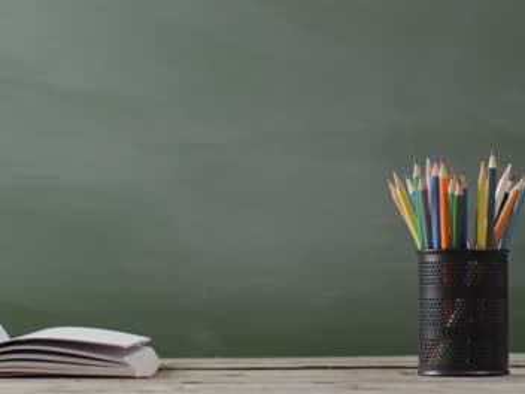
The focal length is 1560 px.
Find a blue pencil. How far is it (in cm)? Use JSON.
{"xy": [434, 214], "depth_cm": 125.5}
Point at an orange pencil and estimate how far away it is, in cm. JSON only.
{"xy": [445, 206], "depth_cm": 125.3}
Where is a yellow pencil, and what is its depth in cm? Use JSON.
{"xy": [482, 209], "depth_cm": 126.4}
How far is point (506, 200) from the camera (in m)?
1.286
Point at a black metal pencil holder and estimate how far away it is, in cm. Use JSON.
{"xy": [463, 312], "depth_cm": 124.3}
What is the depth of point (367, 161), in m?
1.574
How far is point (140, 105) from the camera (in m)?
1.570
